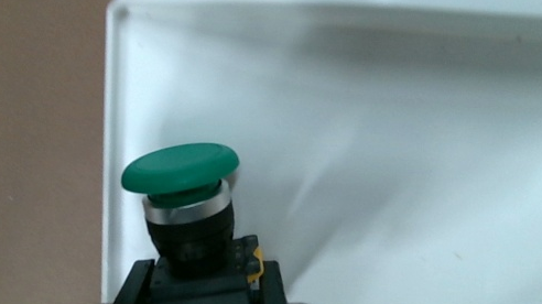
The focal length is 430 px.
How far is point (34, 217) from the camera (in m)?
0.255
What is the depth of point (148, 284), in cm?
14.8
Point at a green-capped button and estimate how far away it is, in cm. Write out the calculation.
Location: (183, 169)
Endpoints: (123, 173), (233, 169)
Apparent span = sqrt((233 - 123)^2 + (173 - 169)^2) = 110 px
True span: about 3.7 cm
Depth = focal length * true span / apparent span = 430 * 3.7 / 110 = 14.5 cm
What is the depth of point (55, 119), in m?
0.244
